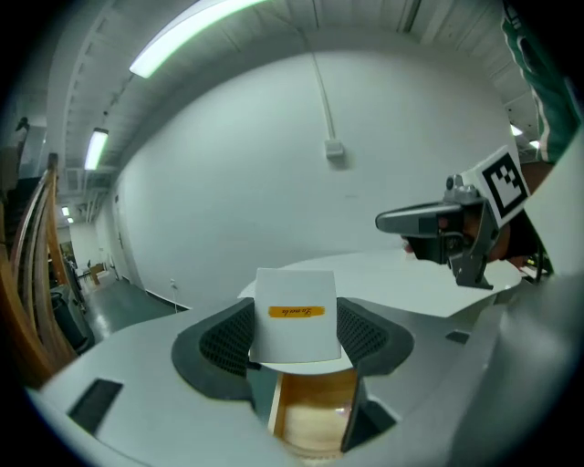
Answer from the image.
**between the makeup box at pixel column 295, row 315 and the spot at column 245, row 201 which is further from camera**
The spot at column 245, row 201

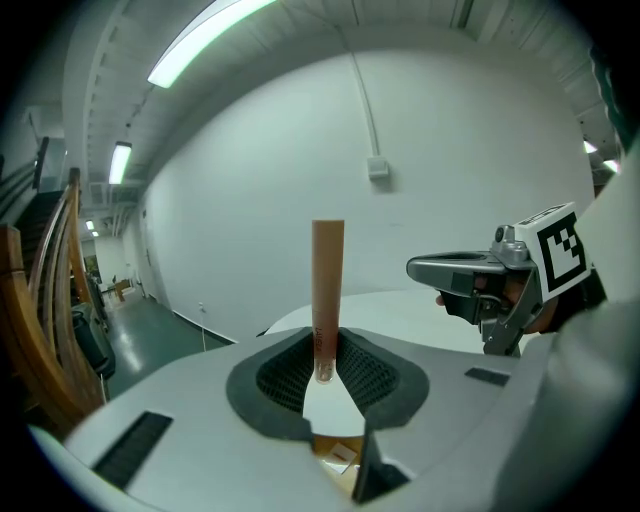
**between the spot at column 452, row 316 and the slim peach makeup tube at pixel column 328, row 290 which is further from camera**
The spot at column 452, row 316

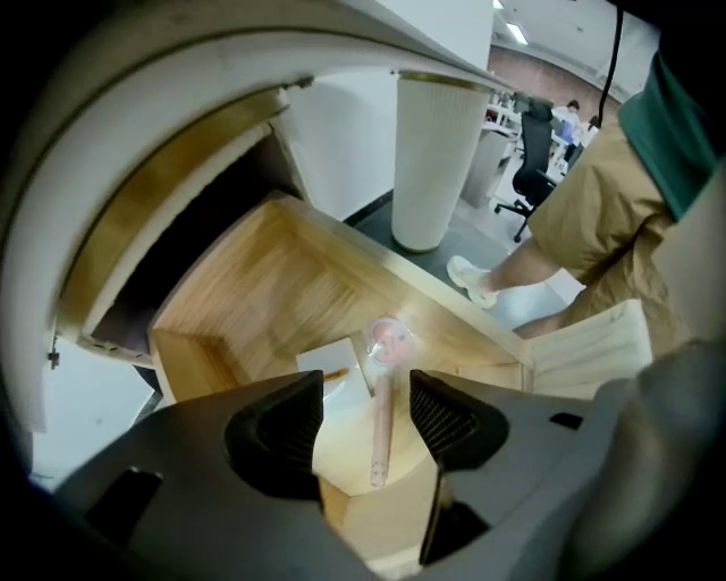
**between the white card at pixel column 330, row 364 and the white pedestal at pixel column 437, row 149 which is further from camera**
The white pedestal

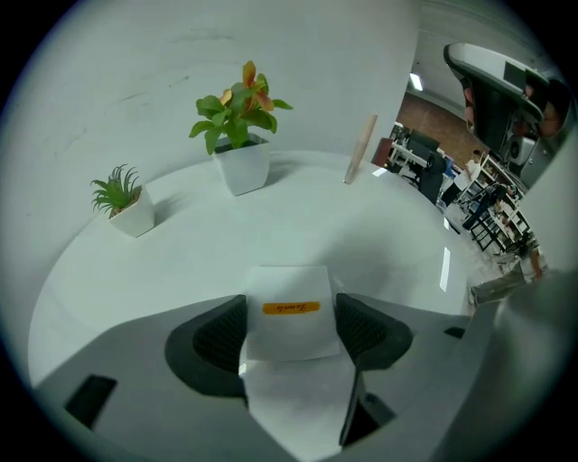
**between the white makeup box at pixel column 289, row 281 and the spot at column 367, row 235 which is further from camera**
The spot at column 367, row 235

